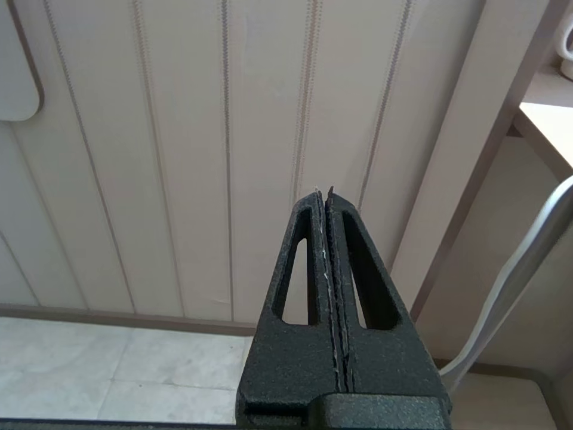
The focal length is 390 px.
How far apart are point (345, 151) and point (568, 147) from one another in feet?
1.123

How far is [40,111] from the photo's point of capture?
2.024 ft

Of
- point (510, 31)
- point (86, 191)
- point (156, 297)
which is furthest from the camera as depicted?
point (156, 297)

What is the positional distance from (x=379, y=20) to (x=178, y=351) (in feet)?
2.595

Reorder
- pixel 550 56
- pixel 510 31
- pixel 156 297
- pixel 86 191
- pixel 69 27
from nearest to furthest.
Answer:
1. pixel 510 31
2. pixel 550 56
3. pixel 69 27
4. pixel 86 191
5. pixel 156 297

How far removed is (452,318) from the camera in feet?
2.833

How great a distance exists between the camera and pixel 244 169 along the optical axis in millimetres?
666

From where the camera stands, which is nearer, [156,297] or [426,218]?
[426,218]

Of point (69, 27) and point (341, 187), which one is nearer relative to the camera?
point (69, 27)

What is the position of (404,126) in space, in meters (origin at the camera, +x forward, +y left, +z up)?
(0.603, -0.182, 0.137)

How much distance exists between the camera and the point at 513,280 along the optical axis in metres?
0.330

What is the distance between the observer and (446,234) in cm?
50.6

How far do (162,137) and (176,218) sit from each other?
0.169 m

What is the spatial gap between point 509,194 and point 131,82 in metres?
0.638

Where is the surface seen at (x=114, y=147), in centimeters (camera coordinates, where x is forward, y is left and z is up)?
(65.2, 28.6, 11.3)

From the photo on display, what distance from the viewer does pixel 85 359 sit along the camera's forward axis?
2.884 ft

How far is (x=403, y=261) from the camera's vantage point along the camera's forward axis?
70.0cm

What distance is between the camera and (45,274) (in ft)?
2.828

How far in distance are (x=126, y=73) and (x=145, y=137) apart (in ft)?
0.338

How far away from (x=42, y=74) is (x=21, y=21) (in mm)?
72

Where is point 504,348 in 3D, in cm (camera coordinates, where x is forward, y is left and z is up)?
(90.5, -51.5, -31.5)

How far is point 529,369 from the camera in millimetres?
947

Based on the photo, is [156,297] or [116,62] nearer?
[116,62]
